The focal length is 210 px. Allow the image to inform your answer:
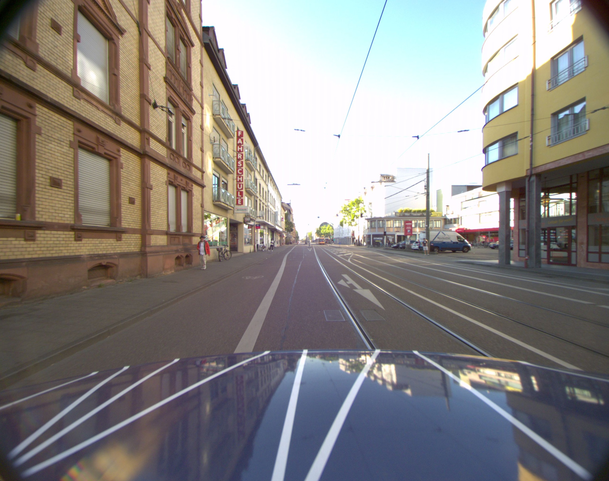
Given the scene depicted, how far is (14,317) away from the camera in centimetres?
416

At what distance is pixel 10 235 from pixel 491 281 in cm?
1416

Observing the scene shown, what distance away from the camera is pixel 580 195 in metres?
11.5

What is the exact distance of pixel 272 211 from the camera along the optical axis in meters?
41.5

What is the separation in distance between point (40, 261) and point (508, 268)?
1891cm

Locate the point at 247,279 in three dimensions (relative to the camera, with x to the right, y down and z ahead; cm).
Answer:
(-259, 163, 944)

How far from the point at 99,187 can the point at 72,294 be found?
3.18m

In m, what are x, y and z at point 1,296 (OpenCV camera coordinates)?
(-6.09, 1.08, 4.28)

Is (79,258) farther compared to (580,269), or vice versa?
(580,269)

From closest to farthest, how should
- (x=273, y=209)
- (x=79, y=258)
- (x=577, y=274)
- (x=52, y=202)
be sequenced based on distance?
(x=52, y=202) < (x=79, y=258) < (x=577, y=274) < (x=273, y=209)

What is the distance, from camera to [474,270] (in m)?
11.7

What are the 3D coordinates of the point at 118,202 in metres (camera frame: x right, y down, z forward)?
(-6.04, -1.29, 6.91)

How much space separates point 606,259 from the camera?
10486mm

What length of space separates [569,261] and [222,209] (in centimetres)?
2153

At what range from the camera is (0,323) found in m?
3.90

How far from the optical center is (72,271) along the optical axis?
541 cm

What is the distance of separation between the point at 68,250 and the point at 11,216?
123 centimetres

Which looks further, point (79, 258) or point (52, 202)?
point (79, 258)

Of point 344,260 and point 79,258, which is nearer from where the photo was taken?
point 79,258

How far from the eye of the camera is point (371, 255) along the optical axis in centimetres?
2313

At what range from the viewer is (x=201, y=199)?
12205 millimetres

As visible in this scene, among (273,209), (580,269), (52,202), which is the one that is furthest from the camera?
(273,209)

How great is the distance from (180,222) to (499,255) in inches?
723
